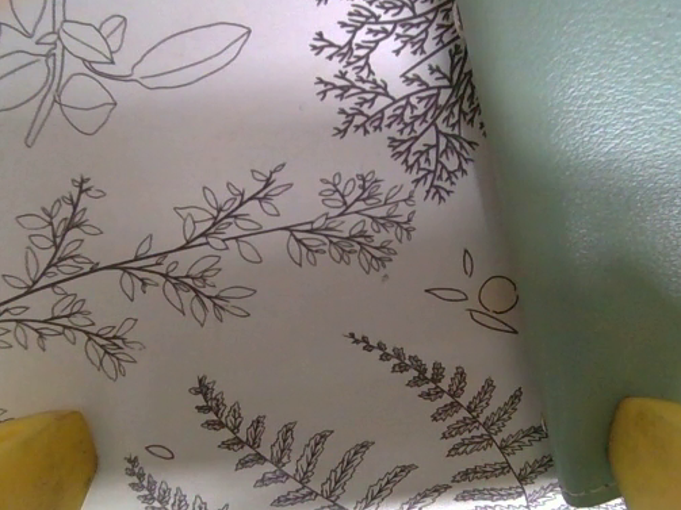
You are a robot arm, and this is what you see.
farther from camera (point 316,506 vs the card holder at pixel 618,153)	point 316,506
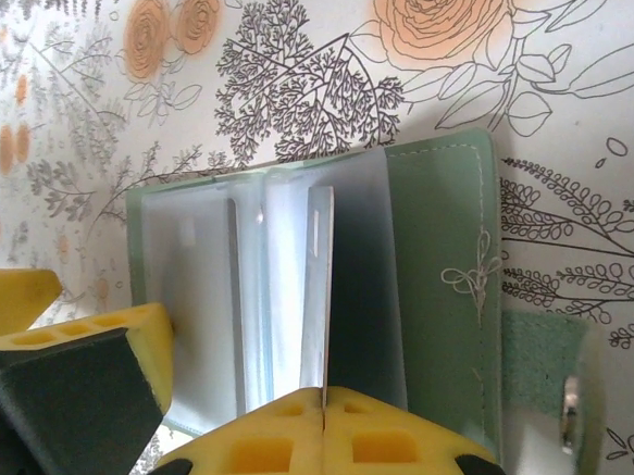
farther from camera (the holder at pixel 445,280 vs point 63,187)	point 63,187
